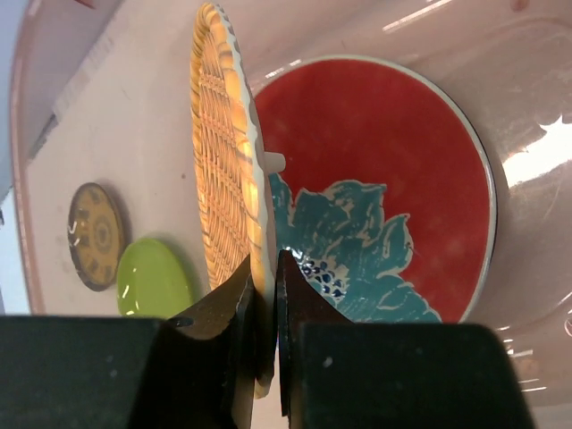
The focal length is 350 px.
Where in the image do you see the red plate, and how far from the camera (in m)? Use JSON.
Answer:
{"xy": [384, 152], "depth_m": 0.219}

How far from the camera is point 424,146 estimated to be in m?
0.199

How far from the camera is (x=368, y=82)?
0.692ft

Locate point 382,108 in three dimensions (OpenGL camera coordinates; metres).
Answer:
(0.058, 0.067, -0.211)

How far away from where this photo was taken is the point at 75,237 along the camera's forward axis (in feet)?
1.743

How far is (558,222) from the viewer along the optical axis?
7.53 inches

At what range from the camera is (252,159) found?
10.6cm

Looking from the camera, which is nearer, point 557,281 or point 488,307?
point 557,281

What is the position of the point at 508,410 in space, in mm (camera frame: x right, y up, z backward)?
(19, -16, -30)

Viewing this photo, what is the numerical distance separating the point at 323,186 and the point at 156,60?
28.2cm

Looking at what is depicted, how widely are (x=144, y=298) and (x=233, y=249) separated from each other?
11.45 inches

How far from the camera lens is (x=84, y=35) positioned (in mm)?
487

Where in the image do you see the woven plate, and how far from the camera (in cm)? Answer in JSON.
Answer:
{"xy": [223, 179], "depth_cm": 18.8}

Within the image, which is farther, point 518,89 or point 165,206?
point 165,206

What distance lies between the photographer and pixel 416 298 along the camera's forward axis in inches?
8.37

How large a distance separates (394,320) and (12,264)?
32.73 inches

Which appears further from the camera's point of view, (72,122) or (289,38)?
(72,122)

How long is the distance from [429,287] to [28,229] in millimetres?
276

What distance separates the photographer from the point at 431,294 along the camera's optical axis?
8.06 inches
